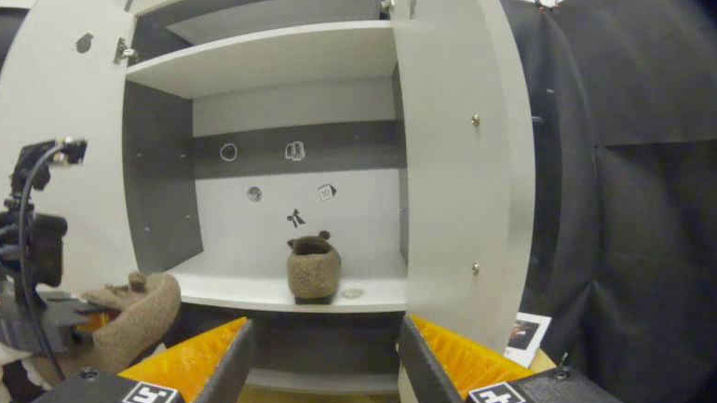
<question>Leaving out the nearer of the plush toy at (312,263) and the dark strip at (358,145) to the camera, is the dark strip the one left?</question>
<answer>yes</answer>
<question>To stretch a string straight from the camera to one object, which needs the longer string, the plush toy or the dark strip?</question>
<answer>the dark strip</answer>
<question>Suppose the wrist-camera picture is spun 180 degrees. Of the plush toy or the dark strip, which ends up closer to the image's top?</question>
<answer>the plush toy</answer>
